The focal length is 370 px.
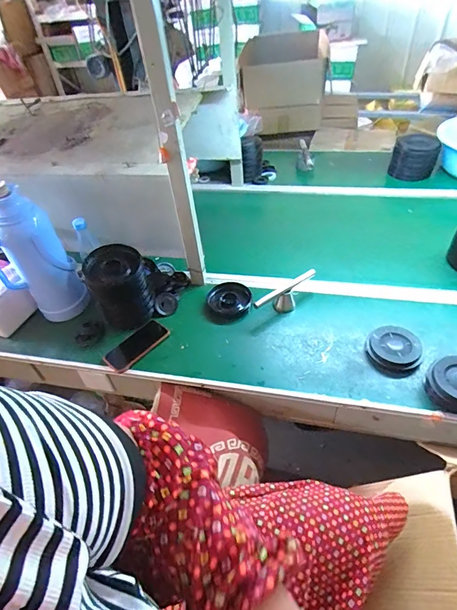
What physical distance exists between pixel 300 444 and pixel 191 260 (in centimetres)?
87.9

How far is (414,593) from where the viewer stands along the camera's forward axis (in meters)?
0.626

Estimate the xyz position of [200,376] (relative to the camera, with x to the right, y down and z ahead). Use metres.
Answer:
(-0.065, 0.167, 0.877)

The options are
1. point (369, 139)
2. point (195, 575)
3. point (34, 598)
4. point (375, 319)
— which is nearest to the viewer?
point (34, 598)

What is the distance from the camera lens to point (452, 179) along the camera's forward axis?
1.407 m

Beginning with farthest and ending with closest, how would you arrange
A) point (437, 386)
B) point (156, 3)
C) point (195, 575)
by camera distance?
point (437, 386) > point (156, 3) > point (195, 575)

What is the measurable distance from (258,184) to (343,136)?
2.740 feet

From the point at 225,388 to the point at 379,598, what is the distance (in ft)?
1.534

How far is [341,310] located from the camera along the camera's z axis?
0.991m

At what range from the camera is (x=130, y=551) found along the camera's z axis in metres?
0.306

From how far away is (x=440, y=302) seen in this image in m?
1.010

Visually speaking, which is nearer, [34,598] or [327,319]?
[34,598]

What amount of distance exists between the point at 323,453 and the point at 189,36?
2073mm

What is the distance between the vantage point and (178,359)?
916mm

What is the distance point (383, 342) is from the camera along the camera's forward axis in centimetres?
87.8

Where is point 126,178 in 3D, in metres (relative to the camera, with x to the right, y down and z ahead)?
(-0.255, -0.318, 0.943)

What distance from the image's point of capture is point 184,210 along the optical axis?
975mm

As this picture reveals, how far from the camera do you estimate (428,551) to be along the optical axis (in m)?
0.650

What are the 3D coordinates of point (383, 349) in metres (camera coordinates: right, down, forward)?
(0.357, 0.102, 0.867)

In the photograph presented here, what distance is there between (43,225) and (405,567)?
1021 millimetres

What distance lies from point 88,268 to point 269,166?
3.234 ft

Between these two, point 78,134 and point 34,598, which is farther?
point 78,134

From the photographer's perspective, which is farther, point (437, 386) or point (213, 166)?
point (213, 166)
